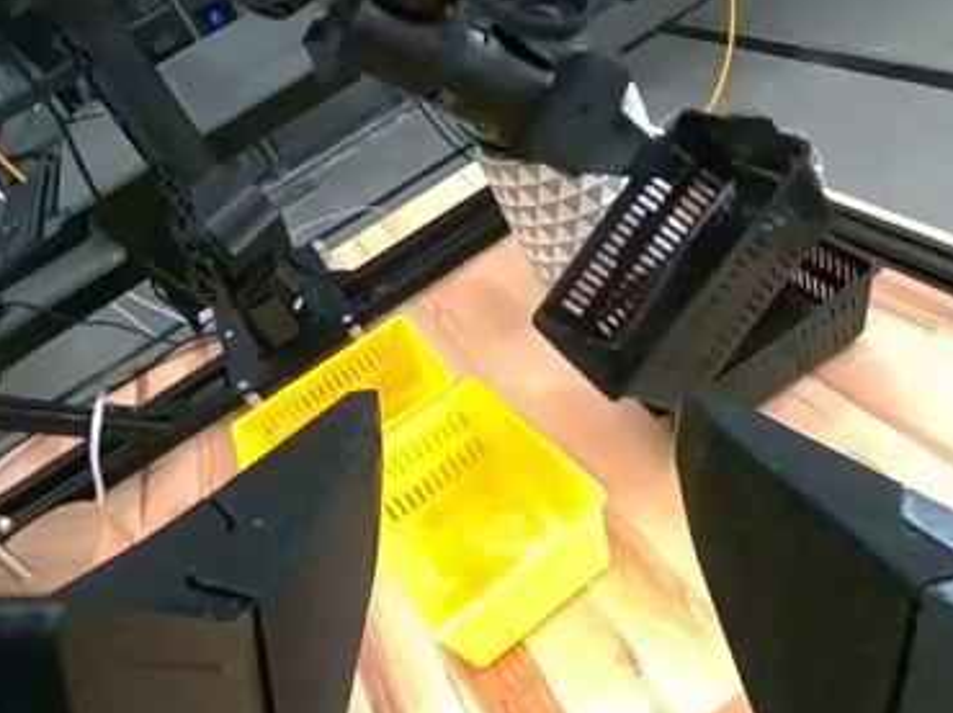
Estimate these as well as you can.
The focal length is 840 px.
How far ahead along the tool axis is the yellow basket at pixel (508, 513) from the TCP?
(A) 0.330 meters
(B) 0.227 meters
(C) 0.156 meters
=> A
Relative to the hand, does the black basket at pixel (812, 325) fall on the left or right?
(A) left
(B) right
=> B
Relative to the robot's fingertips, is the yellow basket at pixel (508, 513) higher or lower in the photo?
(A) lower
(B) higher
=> A
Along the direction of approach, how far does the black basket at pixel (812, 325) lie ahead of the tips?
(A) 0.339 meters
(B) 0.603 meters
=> A
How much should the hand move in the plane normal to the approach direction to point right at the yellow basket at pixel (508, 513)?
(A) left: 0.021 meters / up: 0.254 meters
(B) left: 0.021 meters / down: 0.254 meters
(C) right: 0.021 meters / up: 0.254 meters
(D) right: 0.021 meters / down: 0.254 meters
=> D
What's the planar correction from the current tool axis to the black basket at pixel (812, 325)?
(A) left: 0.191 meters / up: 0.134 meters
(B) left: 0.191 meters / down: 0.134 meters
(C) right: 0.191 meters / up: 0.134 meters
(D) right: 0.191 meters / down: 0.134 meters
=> D
